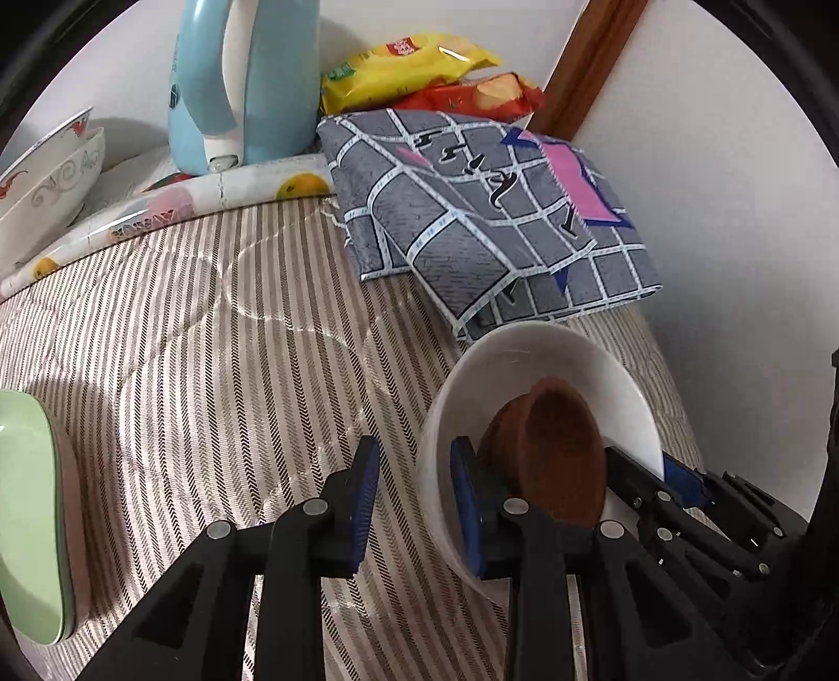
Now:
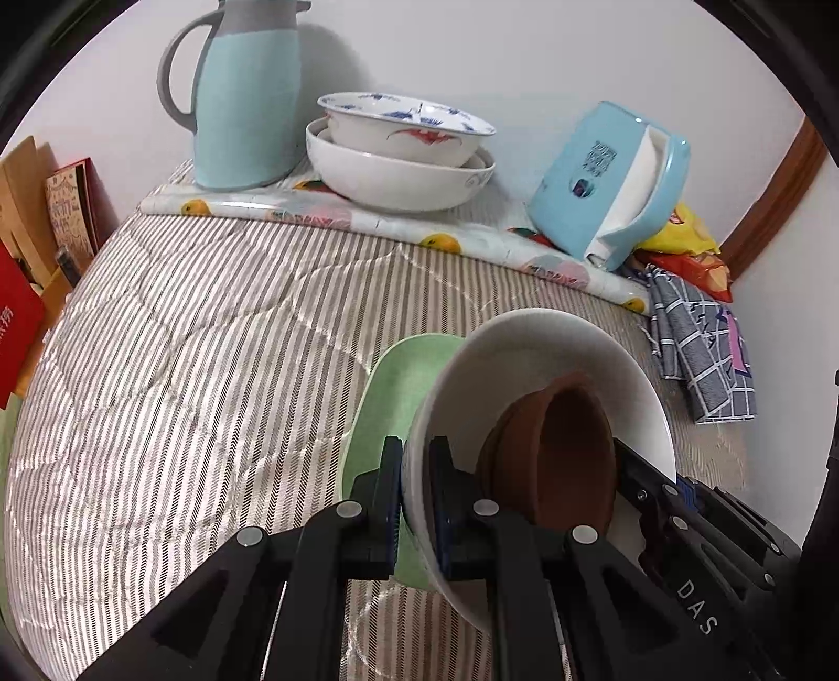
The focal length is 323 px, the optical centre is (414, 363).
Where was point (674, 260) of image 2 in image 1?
[415, 99]
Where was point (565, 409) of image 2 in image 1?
moved
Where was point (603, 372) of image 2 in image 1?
moved
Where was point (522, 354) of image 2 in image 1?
moved
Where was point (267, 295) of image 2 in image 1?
out of view
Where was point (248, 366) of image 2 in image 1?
out of view
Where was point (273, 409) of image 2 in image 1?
out of view
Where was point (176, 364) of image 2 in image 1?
out of view
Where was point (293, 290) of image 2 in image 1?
out of view
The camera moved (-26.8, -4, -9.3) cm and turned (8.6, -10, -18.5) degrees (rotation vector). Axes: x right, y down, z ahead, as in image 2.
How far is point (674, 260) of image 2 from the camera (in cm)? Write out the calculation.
Same point in image 1: (415, 99)
Lens distortion: too large to triangulate
Depth by eye ≈ 34.5 cm
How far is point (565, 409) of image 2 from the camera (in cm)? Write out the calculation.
Same point in image 1: it moved, so can't triangulate
Depth by eye ≈ 12.1 cm
